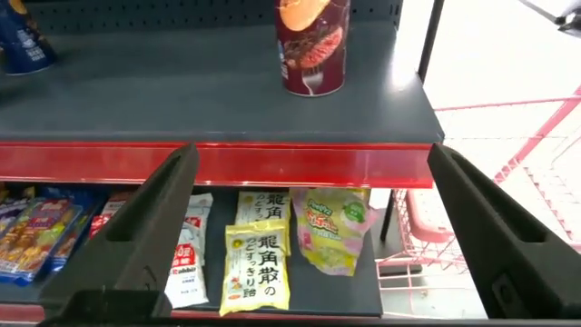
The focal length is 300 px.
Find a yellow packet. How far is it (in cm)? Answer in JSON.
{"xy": [255, 289], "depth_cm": 67.8}
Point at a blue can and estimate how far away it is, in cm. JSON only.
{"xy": [29, 55], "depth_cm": 40.5}
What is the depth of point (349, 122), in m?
0.31
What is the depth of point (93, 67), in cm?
41.5
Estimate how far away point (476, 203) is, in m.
0.09
